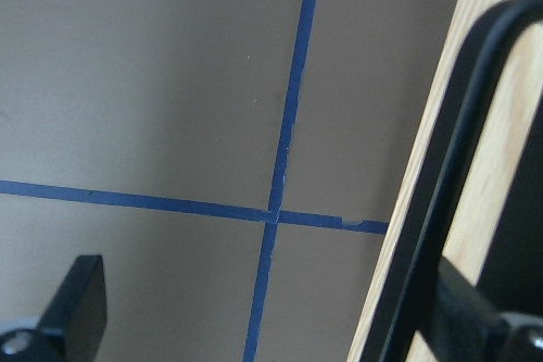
- Is the bar near 451,157 within a radius of 6 in around the gripper fingertips?
- yep
